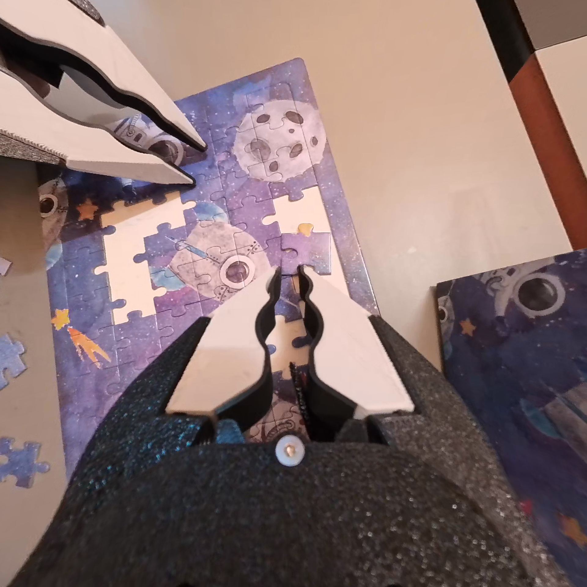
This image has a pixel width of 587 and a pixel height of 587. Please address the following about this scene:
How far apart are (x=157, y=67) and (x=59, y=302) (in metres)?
0.190

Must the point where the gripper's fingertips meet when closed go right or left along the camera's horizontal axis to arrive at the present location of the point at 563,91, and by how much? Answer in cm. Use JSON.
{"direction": "right", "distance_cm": 16.5}

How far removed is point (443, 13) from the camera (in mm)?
166

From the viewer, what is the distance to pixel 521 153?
149 mm

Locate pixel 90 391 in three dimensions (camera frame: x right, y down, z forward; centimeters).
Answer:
(-13.3, 6.5, 16.2)

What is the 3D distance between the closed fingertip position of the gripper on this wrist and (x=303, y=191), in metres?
0.053

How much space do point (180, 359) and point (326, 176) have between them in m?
0.141

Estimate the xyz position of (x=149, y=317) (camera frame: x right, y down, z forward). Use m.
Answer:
(-0.095, 0.016, 0.163)

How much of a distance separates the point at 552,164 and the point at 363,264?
12.7 centimetres

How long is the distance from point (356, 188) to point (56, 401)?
0.794 ft

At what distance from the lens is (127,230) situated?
174 mm

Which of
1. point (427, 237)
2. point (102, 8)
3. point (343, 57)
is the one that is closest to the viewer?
point (427, 237)

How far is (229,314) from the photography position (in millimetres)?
96

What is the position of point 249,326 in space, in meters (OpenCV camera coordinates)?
(-0.016, 0.012, 0.090)

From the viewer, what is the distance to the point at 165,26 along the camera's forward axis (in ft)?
0.630

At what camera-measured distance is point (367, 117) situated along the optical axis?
16.3cm

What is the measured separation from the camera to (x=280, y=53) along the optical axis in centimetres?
17.7

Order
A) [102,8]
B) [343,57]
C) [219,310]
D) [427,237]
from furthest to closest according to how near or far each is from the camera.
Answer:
[102,8]
[343,57]
[427,237]
[219,310]

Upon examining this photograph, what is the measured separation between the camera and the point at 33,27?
106 mm

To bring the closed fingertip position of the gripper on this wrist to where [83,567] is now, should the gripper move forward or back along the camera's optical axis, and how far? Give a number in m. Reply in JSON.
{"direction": "back", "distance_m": 0.114}

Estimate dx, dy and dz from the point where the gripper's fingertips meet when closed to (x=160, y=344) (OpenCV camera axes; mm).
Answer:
(-86, 48, 8)

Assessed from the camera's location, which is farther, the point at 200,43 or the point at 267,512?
the point at 200,43

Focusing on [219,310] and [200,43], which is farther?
[200,43]

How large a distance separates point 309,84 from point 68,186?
0.191 metres

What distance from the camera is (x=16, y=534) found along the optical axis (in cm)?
15.5

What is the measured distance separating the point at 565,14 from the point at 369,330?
247 millimetres
